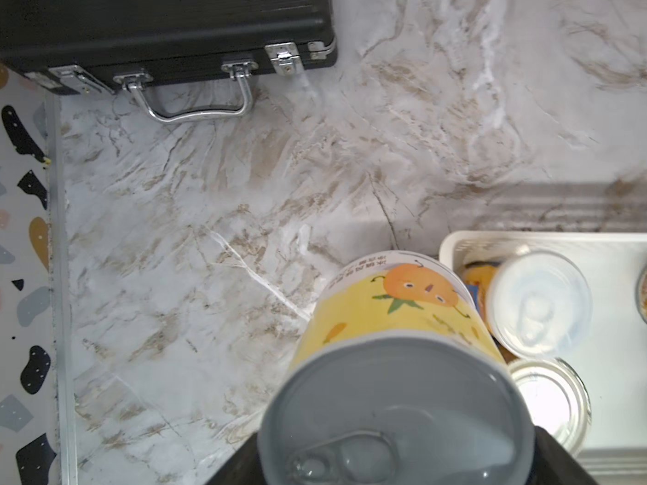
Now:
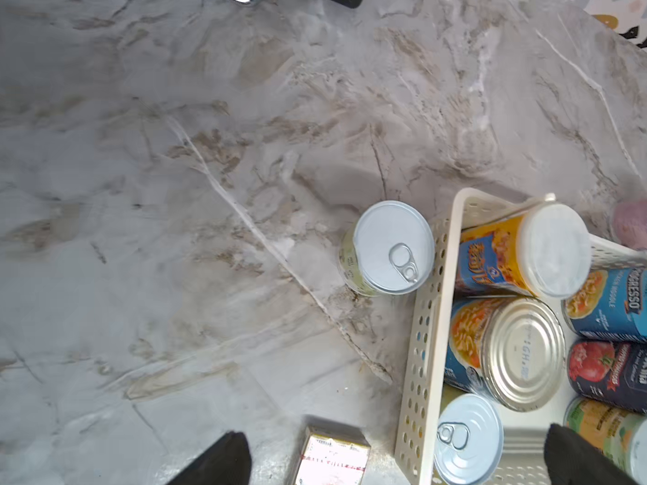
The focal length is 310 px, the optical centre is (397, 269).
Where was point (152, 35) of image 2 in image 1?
[189, 172]
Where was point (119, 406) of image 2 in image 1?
[225, 448]
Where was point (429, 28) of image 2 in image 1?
[416, 40]
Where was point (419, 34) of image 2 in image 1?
[406, 53]
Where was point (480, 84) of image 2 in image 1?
[488, 74]
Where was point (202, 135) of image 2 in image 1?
[236, 237]
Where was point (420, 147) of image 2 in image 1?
[424, 176]
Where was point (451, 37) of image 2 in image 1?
[443, 37]
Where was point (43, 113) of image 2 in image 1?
[143, 258]
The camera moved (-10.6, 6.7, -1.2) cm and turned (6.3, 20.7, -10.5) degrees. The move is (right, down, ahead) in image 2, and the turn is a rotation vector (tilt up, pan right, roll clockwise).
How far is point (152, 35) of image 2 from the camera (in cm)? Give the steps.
In image 1: (189, 172)
Lens distortion: small, but non-square pixels can throw off triangulation
Depth by eye: about 25.7 cm
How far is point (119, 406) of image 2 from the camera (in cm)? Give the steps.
In image 1: (225, 448)
Lens distortion: small, but non-square pixels can throw off triangulation
Depth by eye: about 22.9 cm
